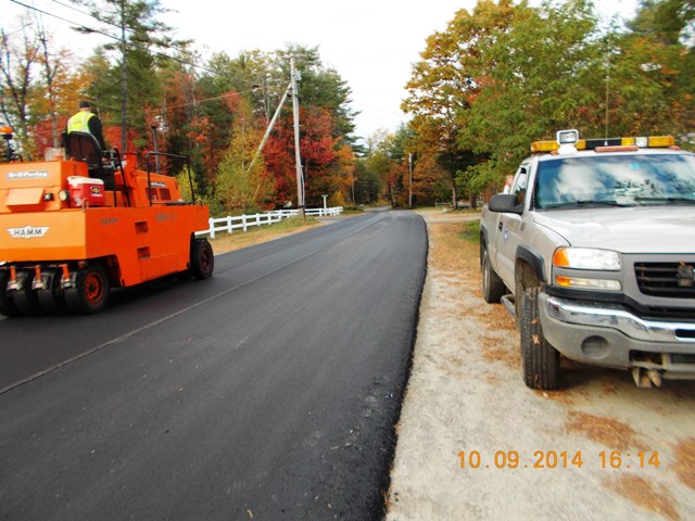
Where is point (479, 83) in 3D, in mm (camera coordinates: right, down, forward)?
(6294, -8469, 21047)

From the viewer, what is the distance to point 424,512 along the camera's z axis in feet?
7.54

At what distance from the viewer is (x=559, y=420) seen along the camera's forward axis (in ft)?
10.4

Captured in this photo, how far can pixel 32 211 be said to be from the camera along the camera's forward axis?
6.31 meters

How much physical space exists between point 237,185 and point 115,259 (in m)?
19.8

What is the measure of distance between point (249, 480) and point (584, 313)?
242 cm

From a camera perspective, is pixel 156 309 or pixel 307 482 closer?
pixel 307 482

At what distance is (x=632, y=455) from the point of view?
272 cm

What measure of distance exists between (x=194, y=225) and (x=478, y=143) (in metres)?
8.39

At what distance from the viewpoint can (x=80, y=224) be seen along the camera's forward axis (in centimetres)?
612

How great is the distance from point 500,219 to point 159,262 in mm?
5843

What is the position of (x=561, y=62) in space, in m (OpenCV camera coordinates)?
(4.78, -4.41, 9.83)

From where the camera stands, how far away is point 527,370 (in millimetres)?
3617

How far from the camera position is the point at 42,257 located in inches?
247

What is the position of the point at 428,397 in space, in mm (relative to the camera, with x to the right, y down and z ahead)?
(665, 1129, 3627)

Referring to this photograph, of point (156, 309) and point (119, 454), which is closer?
point (119, 454)

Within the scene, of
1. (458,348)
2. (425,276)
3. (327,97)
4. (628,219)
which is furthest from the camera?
(327,97)

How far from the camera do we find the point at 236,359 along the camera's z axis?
14.8 feet

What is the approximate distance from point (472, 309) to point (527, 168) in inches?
85.8

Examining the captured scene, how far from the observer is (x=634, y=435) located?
292 cm

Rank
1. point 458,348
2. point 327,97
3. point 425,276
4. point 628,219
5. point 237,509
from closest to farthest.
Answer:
point 237,509, point 628,219, point 458,348, point 425,276, point 327,97

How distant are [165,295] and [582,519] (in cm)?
738

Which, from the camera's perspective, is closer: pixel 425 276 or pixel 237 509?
pixel 237 509
